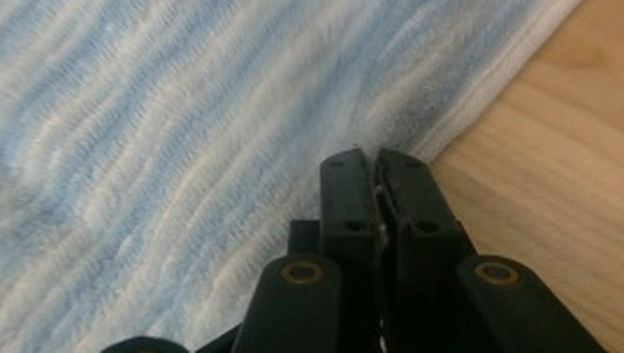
The camera is separated from the towel at pixel (119, 101) by 12.3 centimeters.
Pixel (402, 231) sits 7.7 centimeters from the camera.
Relative to the camera, pixel (511, 59) sits at a depth of 12.1 centimeters.
Of pixel (300, 52) and pixel (543, 293), the lower depth value goes to pixel (543, 293).
The distance between the camera and pixel (68, 12) comes out to 12.8 centimeters.
The range from the camera to pixel (114, 38) is 12.6 centimeters.
As far as I can tell, pixel (70, 173) is 11.6 centimeters from the camera.
The distance of the towel at pixel (119, 101) from pixel (68, 12) is about 2.8 centimeters.
